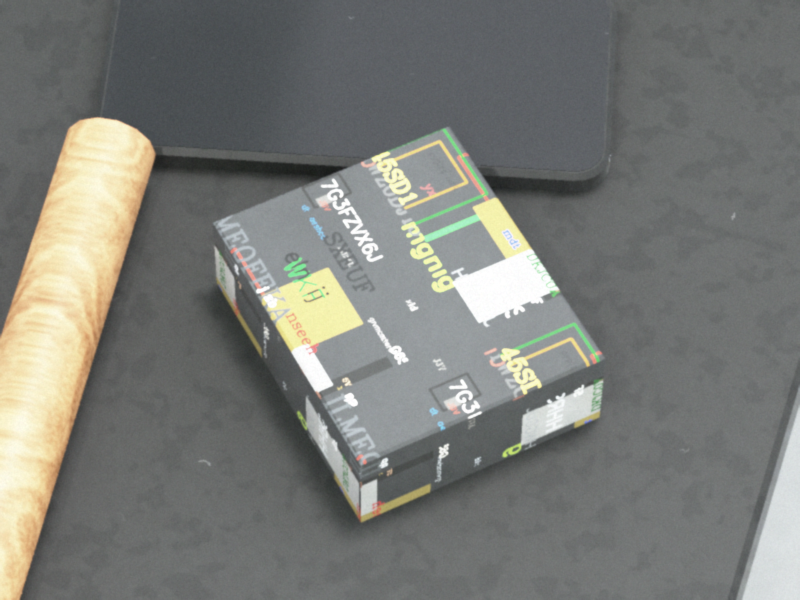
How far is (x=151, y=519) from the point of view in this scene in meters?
0.86

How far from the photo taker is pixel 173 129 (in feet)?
3.02

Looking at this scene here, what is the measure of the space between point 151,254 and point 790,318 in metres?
0.17

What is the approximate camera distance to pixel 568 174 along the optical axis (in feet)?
3.00

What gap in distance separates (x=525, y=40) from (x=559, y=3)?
0.055 ft

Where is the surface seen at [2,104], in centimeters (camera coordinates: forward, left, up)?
(93.6, 11.1, 5.5)

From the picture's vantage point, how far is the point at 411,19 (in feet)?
3.10

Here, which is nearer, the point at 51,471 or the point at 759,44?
the point at 51,471

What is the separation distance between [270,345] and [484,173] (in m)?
0.08

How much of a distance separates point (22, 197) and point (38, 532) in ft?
0.38

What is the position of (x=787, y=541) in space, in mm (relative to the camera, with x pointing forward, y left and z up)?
(1600, -185, -115)

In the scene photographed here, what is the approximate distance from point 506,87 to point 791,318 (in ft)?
0.34

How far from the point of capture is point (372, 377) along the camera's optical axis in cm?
84.9

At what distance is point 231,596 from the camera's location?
2.772 ft

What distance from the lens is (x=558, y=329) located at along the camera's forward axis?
85.8 centimetres

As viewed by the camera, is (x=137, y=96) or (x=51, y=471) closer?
(x=51, y=471)

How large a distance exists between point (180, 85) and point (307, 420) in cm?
11.6

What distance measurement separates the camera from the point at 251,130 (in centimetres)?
92.0

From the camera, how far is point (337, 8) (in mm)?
946

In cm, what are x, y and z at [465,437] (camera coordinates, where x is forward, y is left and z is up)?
(84.9, -1.7, -3.5)

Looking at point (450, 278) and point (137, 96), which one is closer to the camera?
point (450, 278)
